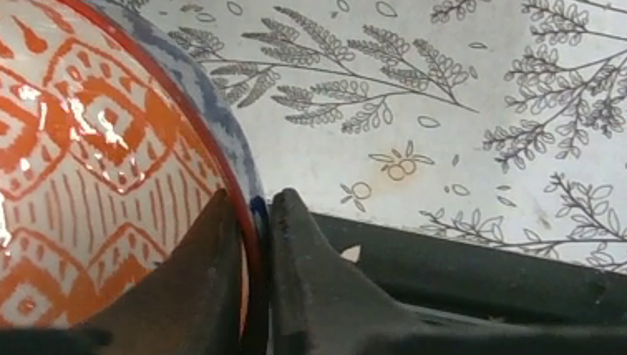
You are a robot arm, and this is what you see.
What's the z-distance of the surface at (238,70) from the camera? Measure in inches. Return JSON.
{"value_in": 9.0}
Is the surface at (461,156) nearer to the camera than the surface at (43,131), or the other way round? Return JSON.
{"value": "surface at (43,131)"}
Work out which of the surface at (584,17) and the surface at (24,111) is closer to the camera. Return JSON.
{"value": "surface at (24,111)"}
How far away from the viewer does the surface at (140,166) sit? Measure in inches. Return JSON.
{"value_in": 6.3}
